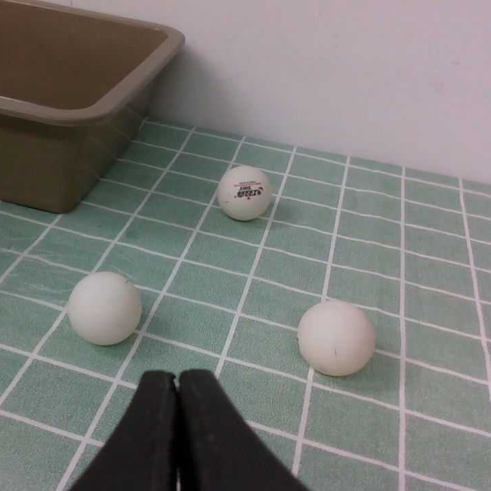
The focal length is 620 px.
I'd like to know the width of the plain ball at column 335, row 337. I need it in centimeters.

About 4.0cm.

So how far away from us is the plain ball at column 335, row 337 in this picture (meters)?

About 0.323m.

